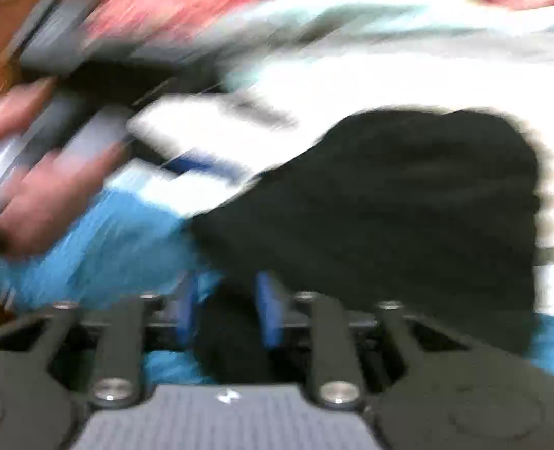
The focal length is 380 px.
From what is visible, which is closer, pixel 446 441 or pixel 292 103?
pixel 446 441

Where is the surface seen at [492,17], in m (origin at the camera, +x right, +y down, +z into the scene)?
(0.386, -0.340, 0.516)

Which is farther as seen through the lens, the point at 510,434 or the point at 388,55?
the point at 388,55

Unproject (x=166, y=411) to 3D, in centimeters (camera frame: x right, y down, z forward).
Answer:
(-1.6, 3.0, 5.4)

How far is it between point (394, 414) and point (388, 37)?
2.402 feet

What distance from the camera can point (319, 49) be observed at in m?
0.711

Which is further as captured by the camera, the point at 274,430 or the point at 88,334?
the point at 88,334

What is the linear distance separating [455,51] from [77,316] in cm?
63.3

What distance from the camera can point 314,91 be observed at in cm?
55.7

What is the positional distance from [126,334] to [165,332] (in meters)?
0.014

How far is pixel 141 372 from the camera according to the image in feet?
0.206

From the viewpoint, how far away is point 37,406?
0.047m

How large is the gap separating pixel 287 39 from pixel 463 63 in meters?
0.461

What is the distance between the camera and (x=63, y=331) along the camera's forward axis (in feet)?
0.235

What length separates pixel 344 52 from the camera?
0.656m

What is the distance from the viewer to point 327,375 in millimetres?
65

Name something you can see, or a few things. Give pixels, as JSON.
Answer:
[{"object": "pants", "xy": [414, 218]}]

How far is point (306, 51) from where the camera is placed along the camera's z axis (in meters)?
0.728
